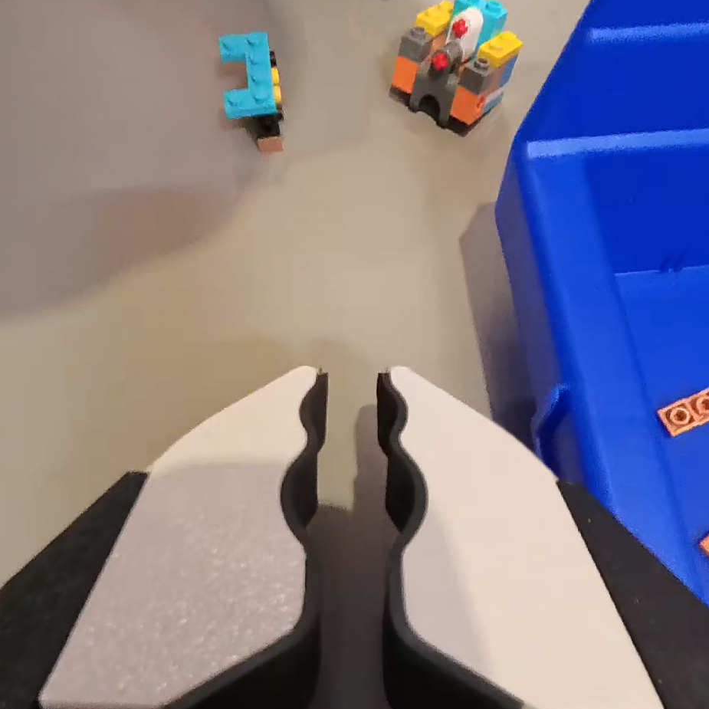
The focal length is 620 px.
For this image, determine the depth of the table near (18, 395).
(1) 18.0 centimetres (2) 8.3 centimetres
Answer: 1
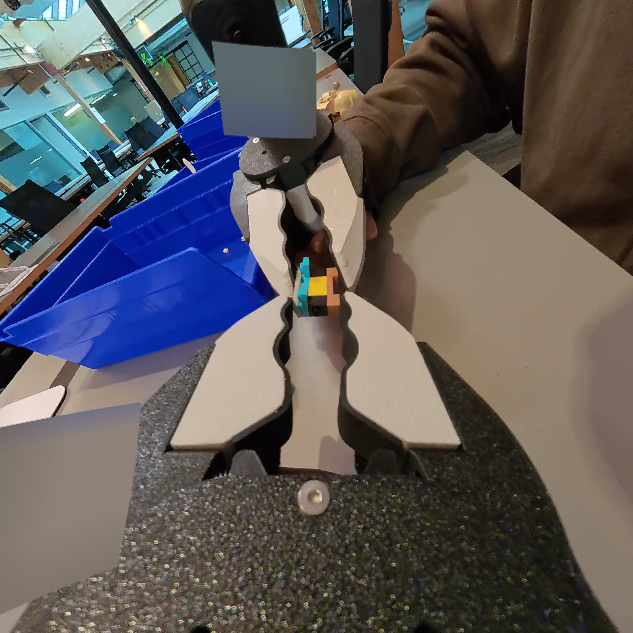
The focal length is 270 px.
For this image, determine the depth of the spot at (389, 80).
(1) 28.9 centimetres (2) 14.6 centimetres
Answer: 1
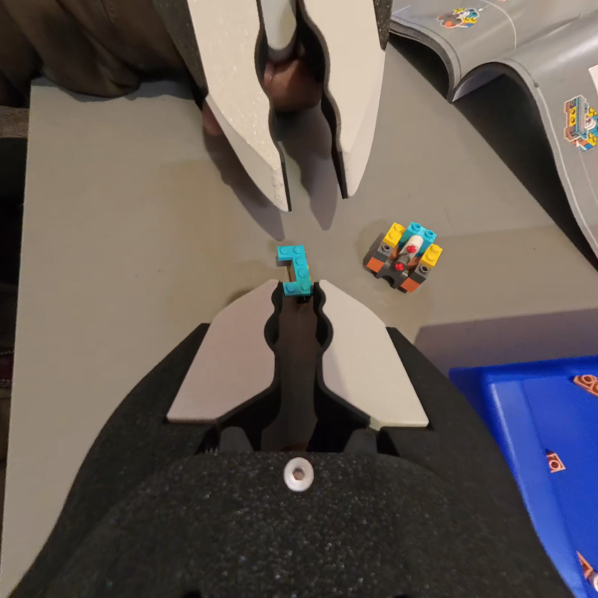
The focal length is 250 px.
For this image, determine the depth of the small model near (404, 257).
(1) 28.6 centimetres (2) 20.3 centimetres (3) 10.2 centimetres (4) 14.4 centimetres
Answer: 4
